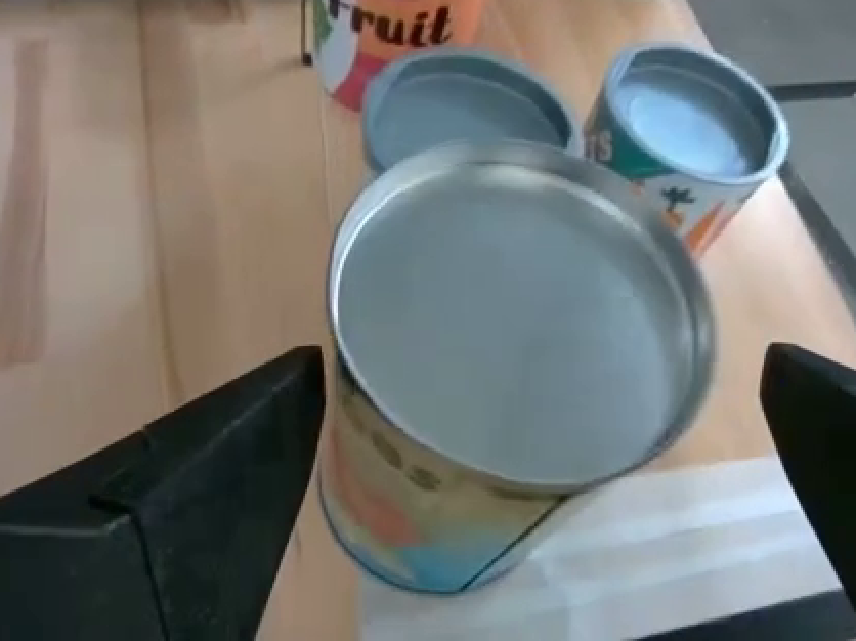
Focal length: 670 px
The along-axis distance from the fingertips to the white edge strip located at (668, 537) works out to 6 cm.
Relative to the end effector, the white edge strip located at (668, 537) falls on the right.
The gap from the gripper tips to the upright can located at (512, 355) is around 1 cm.
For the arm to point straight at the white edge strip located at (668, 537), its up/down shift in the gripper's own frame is 8 cm down.
